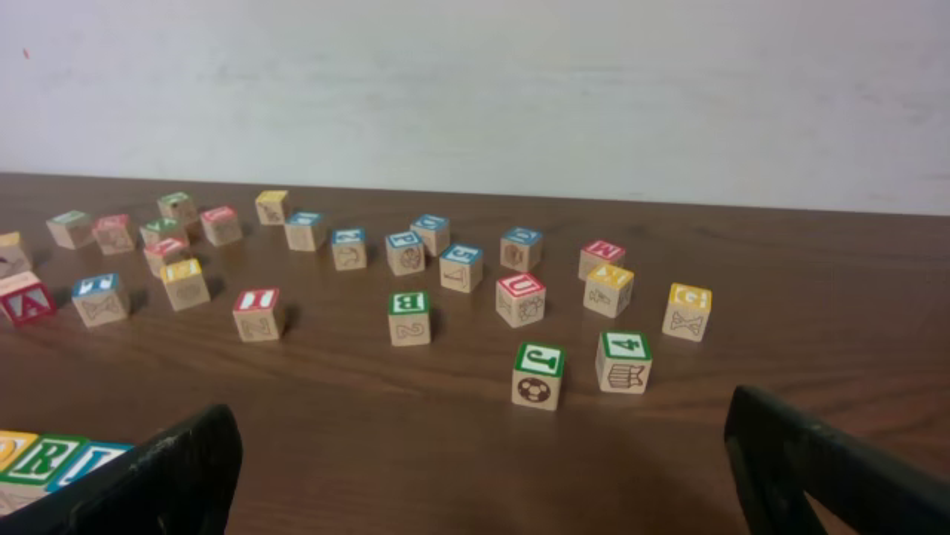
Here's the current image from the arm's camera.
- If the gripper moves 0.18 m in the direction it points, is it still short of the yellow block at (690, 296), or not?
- Yep
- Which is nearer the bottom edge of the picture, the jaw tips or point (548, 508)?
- Point (548, 508)
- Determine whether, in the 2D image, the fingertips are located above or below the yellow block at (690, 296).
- Below
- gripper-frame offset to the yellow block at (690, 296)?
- 0.170 m right, 0.106 m down and 0.258 m forward
